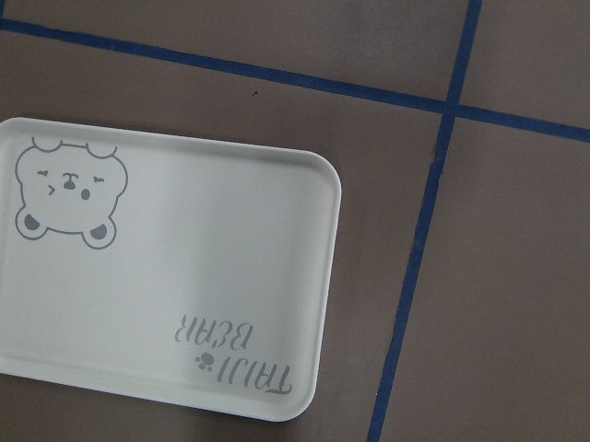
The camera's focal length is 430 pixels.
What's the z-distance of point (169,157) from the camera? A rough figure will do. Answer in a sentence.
Point (169,157) has a depth from the camera of 14 in.
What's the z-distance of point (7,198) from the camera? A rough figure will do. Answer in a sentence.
Point (7,198) has a depth from the camera of 15 in.
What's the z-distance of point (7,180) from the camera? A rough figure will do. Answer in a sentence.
Point (7,180) has a depth from the camera of 15 in.
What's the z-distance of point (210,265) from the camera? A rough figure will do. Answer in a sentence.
Point (210,265) has a depth from the camera of 14 in.
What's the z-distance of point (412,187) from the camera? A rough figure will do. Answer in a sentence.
Point (412,187) has a depth from the camera of 14 in.
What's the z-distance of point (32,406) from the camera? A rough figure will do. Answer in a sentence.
Point (32,406) has a depth from the camera of 15 in.
